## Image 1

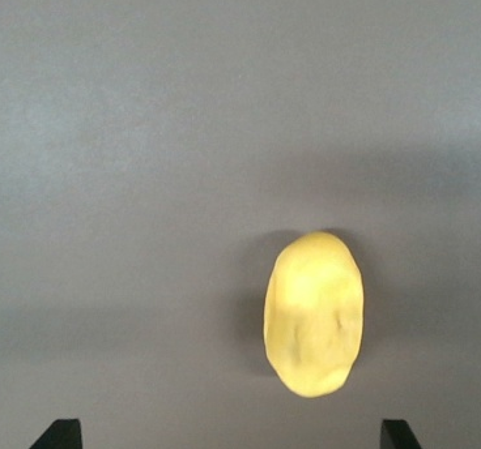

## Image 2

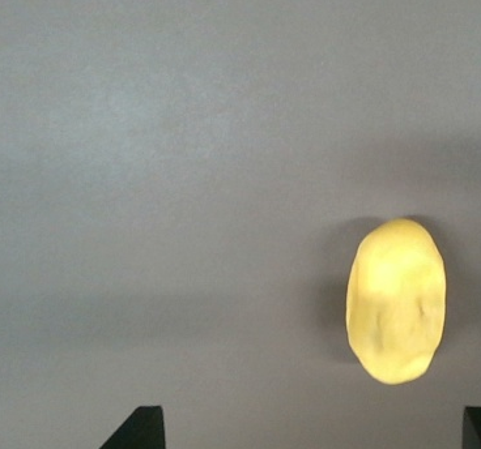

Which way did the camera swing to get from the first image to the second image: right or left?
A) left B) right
A
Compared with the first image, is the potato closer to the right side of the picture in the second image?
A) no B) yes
B
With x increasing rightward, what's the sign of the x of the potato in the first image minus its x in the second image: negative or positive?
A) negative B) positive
A
